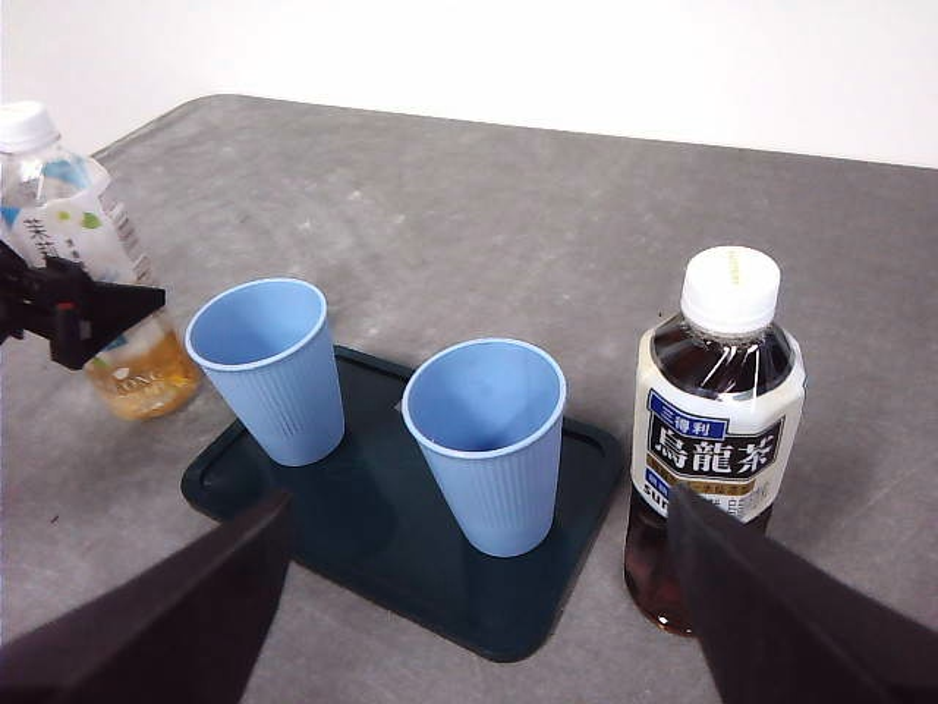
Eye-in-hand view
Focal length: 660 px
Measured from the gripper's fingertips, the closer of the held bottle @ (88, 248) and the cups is the cups.
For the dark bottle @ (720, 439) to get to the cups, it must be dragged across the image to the left.
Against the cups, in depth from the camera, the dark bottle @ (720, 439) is closer.
